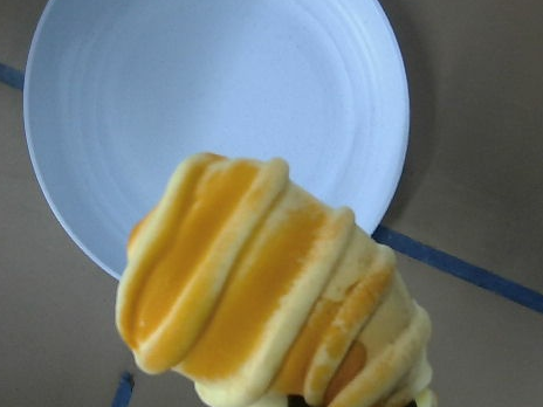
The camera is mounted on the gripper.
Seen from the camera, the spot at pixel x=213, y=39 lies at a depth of 11.7 in.
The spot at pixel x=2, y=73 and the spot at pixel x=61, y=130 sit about 2.3 in from each other.
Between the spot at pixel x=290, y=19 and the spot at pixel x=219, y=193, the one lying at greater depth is the spot at pixel x=290, y=19.
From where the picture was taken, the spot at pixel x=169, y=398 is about 13.4 in away.
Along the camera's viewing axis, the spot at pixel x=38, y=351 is 13.8 in out.
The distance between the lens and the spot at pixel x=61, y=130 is 12.1 in.
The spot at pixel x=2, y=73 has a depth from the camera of 12.9 in.
